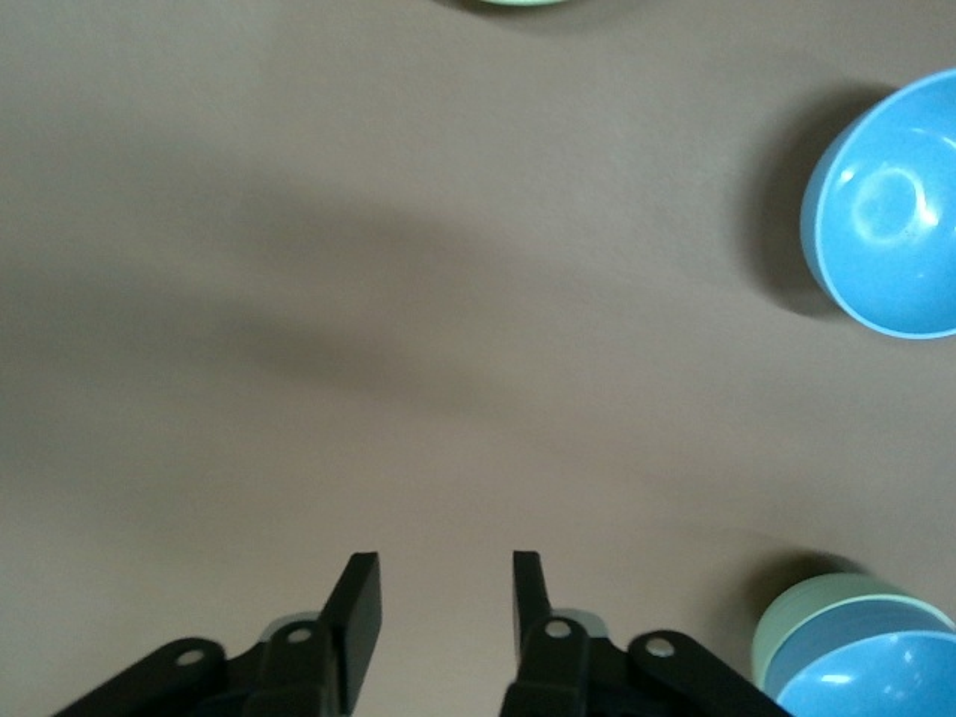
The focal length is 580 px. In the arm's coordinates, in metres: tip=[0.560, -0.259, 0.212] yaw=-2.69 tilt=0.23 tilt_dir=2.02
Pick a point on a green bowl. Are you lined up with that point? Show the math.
Green bowl: pixel (792, 610)
Where the gripper would land: (466, 355)
Gap right in the picture ≈ 0.216 m
Gap up in the picture ≈ -0.169 m
Picture right, in the arm's axes = (cos(yaw), sin(yaw)) = (cos(-2.69), sin(-2.69)) = (-0.900, -0.436)
Picture up, in the arm's axes = (-sin(yaw), cos(yaw)) = (0.436, -0.900)
Move = gap right × picture right + gap up × picture up = 0.216 × (-0.900, -0.436) + (-0.169) × (0.436, -0.900) = (-0.268, 0.058) m
New position = tip + move = (0.560, -0.259) + (-0.268, 0.058) = (0.292, -0.201) m
Distance to move = √((-0.268)² + 0.058²) = 0.274 m
Lined up (within 0.02 m)? 0.274 ≥ 0.02, so no
